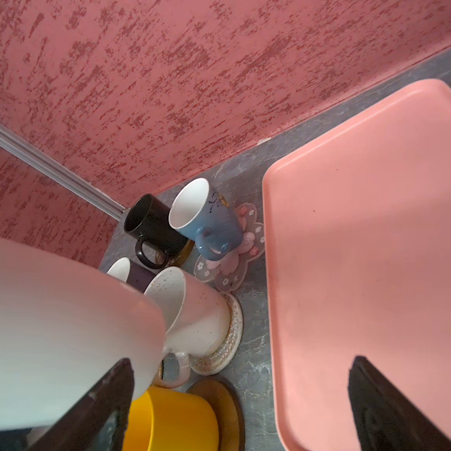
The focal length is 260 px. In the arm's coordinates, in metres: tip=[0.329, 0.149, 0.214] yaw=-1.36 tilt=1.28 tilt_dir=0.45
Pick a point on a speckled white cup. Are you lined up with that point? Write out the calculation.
Speckled white cup: pixel (192, 318)
Going straight down, the gripper lands at: (386, 429)
Gap right in the picture ≈ -0.149 m
Gap up in the picture ≈ 0.099 m
Picture right, in the arm's axes = (cos(yaw), sin(yaw)) = (cos(-1.36), sin(-1.36)) = (0.209, -0.978)
Picture up, in the arm's axes = (-sin(yaw), cos(yaw)) = (0.978, 0.209)
Move = gap right × picture right + gap up × picture up = -0.149 × (0.209, -0.978) + 0.099 × (0.978, 0.209) = (0.066, 0.166) m
Goal = tip + move = (0.329, 0.149) + (0.066, 0.166) = (0.395, 0.315) m
Distance to move = √(0.066² + 0.166²) = 0.179 m
Lined up (within 0.02 m)? 0.179 ≥ 0.02, so no
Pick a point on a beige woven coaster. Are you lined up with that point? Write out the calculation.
Beige woven coaster: pixel (228, 342)
Going straight down, the gripper lands at: (386, 429)
Gap right in the picture ≈ -0.158 m
Gap up in the picture ≈ 0.098 m
Picture right, in the arm's axes = (cos(yaw), sin(yaw)) = (cos(-1.36), sin(-1.36)) = (0.209, -0.978)
Picture up, in the arm's axes = (-sin(yaw), cos(yaw)) = (0.978, 0.209)
Move = gap right × picture right + gap up × picture up = -0.158 × (0.209, -0.978) + 0.098 × (0.978, 0.209) = (0.063, 0.175) m
Goal = tip + move = (0.329, 0.149) + (0.063, 0.175) = (0.392, 0.324) m
Distance to move = √(0.063² + 0.175²) = 0.186 m
Lined up (within 0.02 m)? 0.186 ≥ 0.02, so no
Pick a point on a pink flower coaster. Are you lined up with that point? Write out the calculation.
Pink flower coaster: pixel (232, 258)
Going straight down, the gripper lands at: (386, 429)
Gap right in the picture ≈ -0.153 m
Gap up in the picture ≈ 0.222 m
Picture right, in the arm's axes = (cos(yaw), sin(yaw)) = (cos(-1.36), sin(-1.36)) = (0.209, -0.978)
Picture up, in the arm's axes = (-sin(yaw), cos(yaw)) = (0.978, 0.209)
Move = gap right × picture right + gap up × picture up = -0.153 × (0.209, -0.978) + 0.222 × (0.978, 0.209) = (0.185, 0.196) m
Goal = tip + move = (0.329, 0.149) + (0.185, 0.196) = (0.514, 0.345) m
Distance to move = √(0.185² + 0.196²) = 0.270 m
Lined up (within 0.02 m)? 0.270 ≥ 0.02, so no
